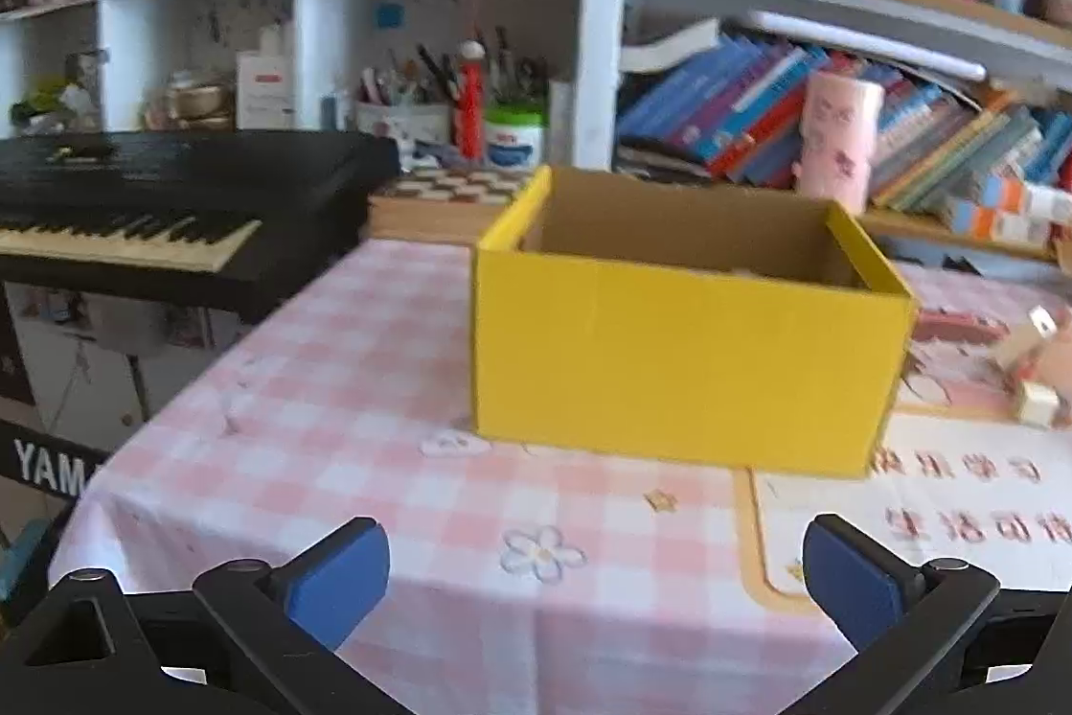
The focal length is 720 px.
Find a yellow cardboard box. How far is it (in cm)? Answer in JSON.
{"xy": [641, 319], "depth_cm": 36.9}
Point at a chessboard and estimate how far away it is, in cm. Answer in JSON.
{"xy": [428, 207], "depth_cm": 69.1}
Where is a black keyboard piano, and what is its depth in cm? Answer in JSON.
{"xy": [220, 219], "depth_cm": 68.0}
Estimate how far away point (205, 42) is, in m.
1.06
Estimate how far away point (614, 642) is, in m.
0.31
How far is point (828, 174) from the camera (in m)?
0.78
